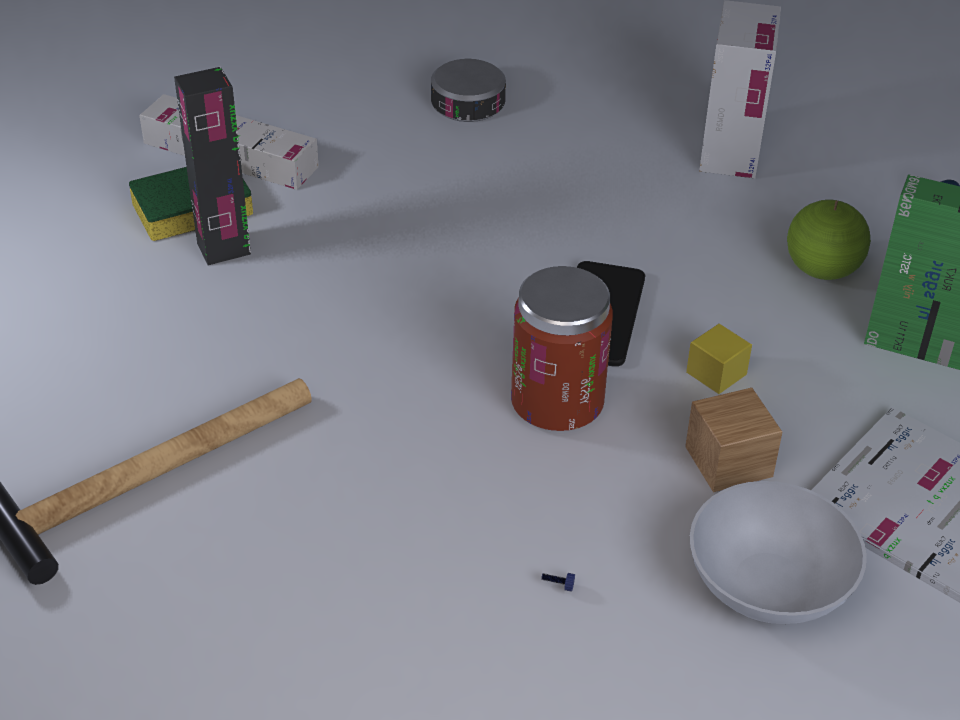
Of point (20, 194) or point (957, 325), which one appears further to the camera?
point (20, 194)

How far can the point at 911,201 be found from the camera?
1360 millimetres

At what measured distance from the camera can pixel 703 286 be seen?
5.056 feet

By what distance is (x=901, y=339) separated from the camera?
1.459 metres

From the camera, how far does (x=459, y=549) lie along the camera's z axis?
128.6 cm

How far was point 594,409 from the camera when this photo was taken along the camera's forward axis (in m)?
1.382

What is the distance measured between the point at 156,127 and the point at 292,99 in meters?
0.172

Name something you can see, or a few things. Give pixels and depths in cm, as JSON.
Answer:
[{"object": "block", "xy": [718, 358], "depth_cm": 140.4}, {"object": "box", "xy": [257, 144], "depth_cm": 164.3}]

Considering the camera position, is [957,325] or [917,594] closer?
[917,594]

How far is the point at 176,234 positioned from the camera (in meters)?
1.586

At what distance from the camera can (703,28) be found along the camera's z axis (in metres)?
1.905

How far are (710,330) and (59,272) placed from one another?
64.4cm

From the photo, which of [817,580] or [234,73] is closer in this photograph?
[817,580]

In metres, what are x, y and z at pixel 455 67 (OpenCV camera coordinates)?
(-0.028, -0.333, 1.767)

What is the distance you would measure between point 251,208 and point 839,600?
74.4cm

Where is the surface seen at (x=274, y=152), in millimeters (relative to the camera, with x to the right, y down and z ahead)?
(-217, -219, 1633)

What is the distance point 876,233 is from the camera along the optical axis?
1608mm

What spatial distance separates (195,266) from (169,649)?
472mm
